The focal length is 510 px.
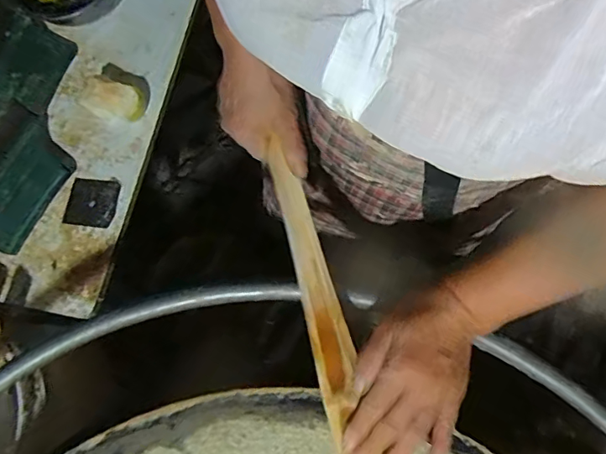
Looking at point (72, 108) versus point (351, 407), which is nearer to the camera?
point (351, 407)

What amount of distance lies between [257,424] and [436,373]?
0.16 m

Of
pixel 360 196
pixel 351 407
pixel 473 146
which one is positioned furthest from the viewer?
pixel 360 196

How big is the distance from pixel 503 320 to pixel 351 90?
9.84 inches

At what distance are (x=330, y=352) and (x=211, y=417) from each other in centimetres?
11.1

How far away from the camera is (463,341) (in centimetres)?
41.2

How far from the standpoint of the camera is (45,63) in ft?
2.32

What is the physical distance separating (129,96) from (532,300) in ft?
1.76

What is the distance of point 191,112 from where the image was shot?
4.304 ft

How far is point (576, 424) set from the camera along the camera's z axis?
1.16m

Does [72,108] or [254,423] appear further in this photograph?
[72,108]

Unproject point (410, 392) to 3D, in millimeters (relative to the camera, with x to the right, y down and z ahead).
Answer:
(87, 127, 402)

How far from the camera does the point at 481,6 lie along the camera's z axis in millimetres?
182

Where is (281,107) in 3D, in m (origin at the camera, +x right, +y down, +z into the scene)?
(-0.017, -0.108, 0.450)

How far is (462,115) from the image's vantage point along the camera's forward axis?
0.22 m

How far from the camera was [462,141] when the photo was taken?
23.2cm

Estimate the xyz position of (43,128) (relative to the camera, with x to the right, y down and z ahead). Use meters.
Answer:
(-0.334, -0.132, 0.692)

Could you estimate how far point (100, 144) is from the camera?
0.69 metres

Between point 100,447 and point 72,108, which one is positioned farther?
point 72,108

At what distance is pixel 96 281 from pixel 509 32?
1.922ft

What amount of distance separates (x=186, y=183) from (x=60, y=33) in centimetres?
62.8

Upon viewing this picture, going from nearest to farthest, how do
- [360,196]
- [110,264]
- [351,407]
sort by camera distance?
[351,407], [360,196], [110,264]

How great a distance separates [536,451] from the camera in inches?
46.04
